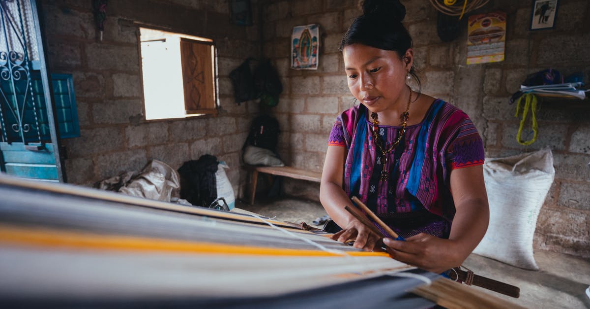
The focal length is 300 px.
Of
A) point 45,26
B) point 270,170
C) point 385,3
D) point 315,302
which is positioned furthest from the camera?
point 270,170

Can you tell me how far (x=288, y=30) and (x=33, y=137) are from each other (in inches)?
119

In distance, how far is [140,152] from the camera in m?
3.10

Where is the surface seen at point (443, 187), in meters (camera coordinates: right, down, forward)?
(0.59, 0.13, 1.19)

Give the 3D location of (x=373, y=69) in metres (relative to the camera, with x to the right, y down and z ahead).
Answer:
(0.30, -0.32, 1.14)

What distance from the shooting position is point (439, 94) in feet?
10.3

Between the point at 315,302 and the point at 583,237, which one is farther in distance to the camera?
the point at 583,237

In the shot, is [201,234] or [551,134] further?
[551,134]

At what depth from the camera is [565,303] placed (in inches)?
81.7

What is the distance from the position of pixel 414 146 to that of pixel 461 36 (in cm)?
230

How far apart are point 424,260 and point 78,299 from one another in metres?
0.82

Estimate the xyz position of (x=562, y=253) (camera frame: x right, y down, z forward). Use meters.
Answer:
(2.42, 0.89, 2.72)

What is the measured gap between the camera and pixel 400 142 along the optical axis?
1.28 m

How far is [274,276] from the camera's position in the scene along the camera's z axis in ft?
1.26

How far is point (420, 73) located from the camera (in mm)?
3250

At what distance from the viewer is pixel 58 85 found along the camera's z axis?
2355 millimetres

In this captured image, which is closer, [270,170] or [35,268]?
[35,268]

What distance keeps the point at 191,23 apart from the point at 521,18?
3280mm

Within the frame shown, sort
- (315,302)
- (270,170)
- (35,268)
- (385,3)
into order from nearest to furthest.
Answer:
(35,268) → (315,302) → (385,3) → (270,170)

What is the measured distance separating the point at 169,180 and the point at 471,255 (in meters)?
3.05

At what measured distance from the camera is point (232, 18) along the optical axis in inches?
153

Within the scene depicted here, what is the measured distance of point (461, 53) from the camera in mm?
2938

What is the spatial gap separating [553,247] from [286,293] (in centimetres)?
344
